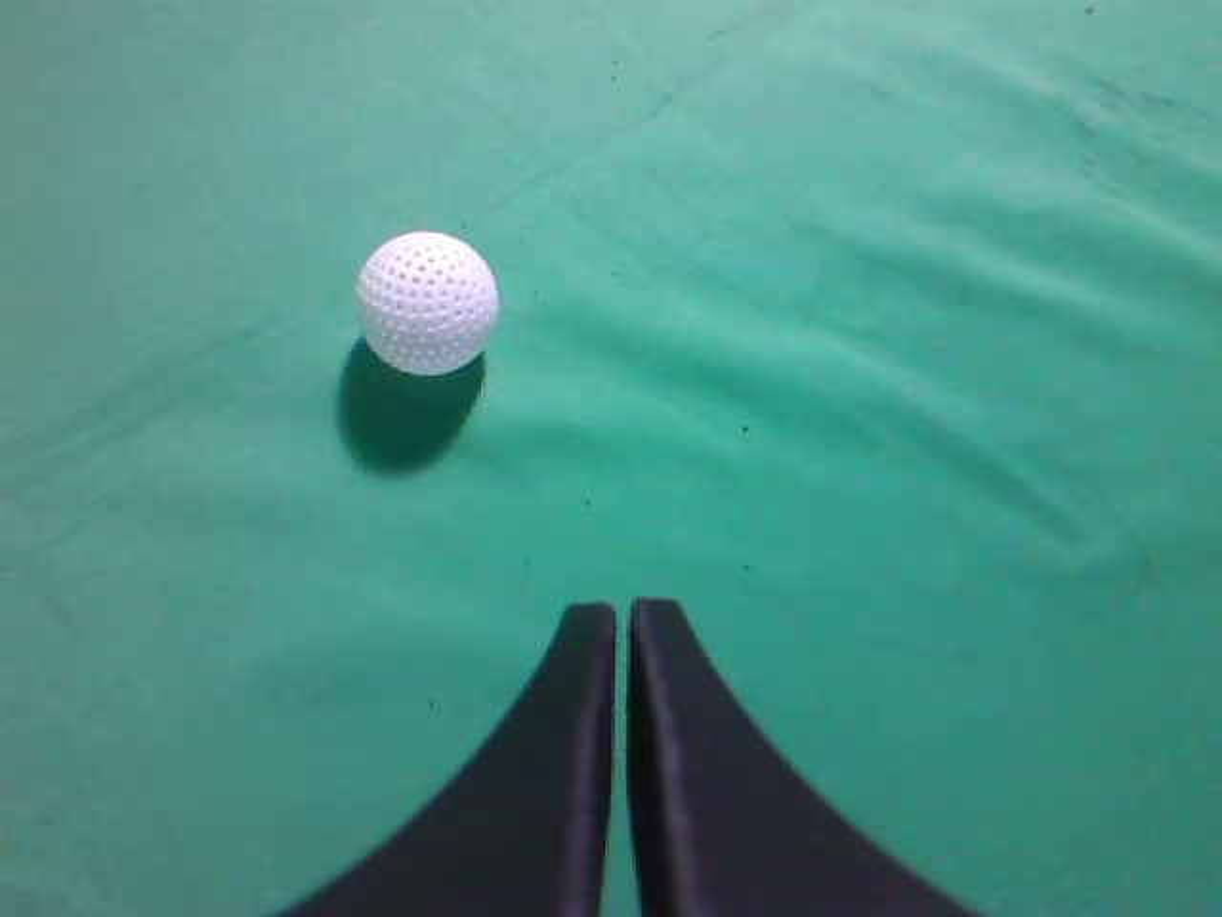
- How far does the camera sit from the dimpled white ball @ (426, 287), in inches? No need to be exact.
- 10 in.
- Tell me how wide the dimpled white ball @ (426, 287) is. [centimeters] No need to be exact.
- 4 cm.
